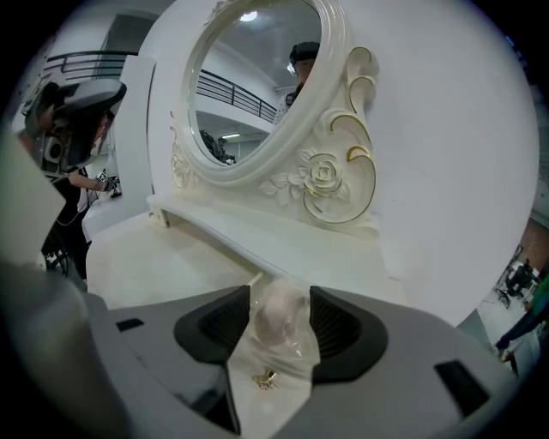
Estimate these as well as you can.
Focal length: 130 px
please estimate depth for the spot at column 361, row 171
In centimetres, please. About 16.7 cm from the camera.
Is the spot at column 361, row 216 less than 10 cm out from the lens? no
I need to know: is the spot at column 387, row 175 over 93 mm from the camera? yes
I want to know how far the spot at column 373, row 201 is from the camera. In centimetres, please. About 17.3 cm from the camera.
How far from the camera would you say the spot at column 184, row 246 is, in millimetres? The spot at column 184, row 246 sits about 299 mm away.
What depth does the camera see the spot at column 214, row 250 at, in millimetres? The spot at column 214, row 250 sits about 297 mm away.
